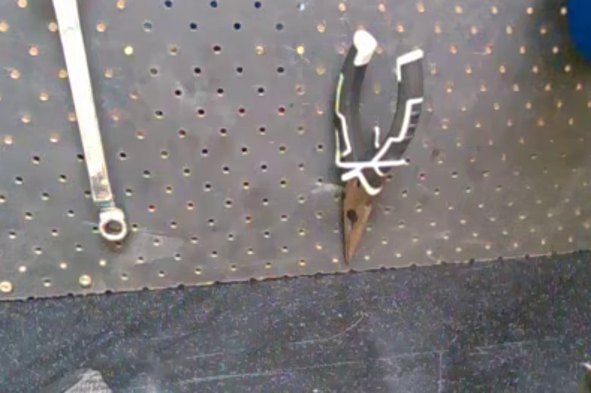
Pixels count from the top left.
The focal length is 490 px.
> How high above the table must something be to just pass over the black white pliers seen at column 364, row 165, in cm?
It reaches 17.2 cm.
